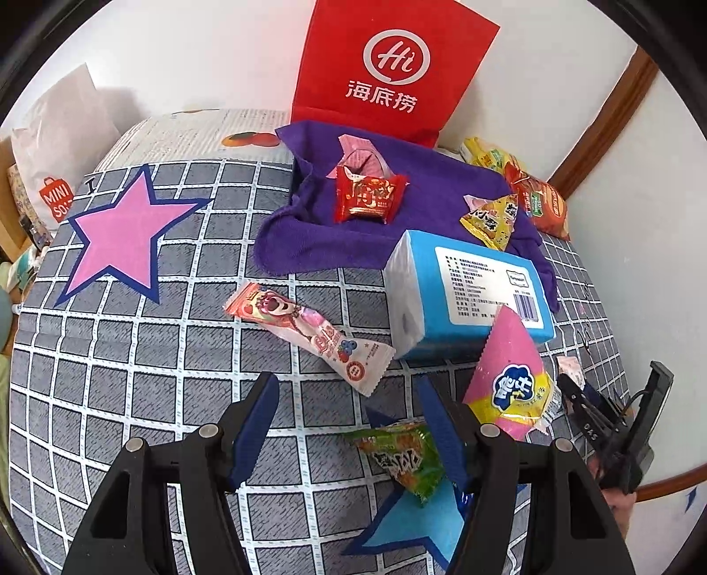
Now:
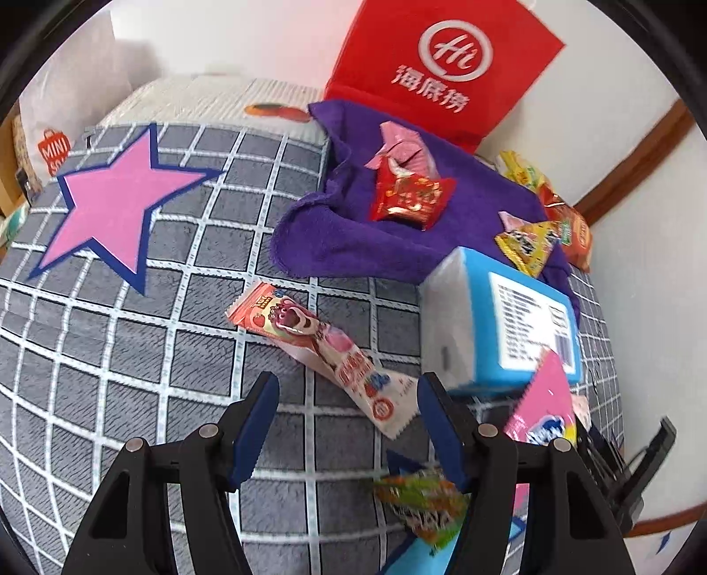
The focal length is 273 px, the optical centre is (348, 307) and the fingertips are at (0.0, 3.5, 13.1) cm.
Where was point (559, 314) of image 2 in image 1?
[519, 276]
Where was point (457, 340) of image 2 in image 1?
[410, 306]
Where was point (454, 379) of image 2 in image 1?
[413, 339]
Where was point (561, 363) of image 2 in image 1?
[522, 318]
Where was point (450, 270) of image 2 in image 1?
[401, 251]
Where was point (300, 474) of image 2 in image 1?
[291, 431]
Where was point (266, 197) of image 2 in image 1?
[247, 216]
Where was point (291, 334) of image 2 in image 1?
[274, 316]
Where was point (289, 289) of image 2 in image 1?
[273, 285]
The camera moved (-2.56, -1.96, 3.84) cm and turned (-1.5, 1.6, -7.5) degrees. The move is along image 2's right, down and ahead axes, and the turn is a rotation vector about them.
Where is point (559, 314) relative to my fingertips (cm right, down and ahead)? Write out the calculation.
Match in image 1: (519, 276)
Lens distortion: too large to triangulate
Depth ≈ 18.0 cm
Right of the camera ≈ 17.9 cm
Down from the camera ≈ 0.6 cm
Offset = (right, down, depth) - fingertips = (17.9, 0.6, 18.0) - (0.0, 3.5, 13.1) = (17.9, -2.9, 4.9) cm
Between the fingers? no
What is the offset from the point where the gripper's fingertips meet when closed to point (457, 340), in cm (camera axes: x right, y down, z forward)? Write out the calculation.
Match in image 1: (410, 306)
Lens distortion: too large to triangulate
Depth ≈ 15.2 cm
Right of the camera ≈ 6.5 cm
Down from the camera ≈ 2.0 cm
Offset = (right, down, depth) - fingertips = (6.5, 2.0, 15.2) - (0.0, 3.5, 13.1) = (6.5, -1.5, 2.1) cm
Between the fingers? no
